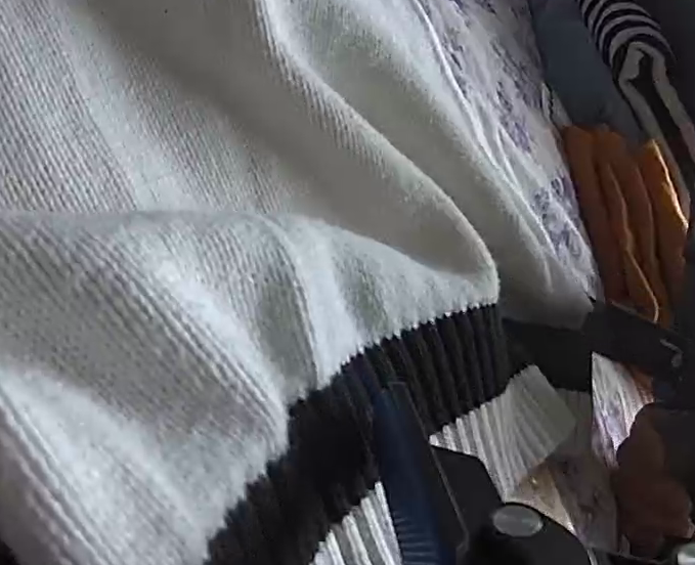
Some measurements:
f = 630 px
Which is nearer in depth, pixel (684, 37) or pixel (81, 337)?
Answer: pixel (81, 337)
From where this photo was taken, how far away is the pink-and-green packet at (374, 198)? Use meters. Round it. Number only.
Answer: not in the image
What distance separates the white knit sweater at (22, 88) from the camera? Use meters. Round it. Number only.
Answer: 0.11
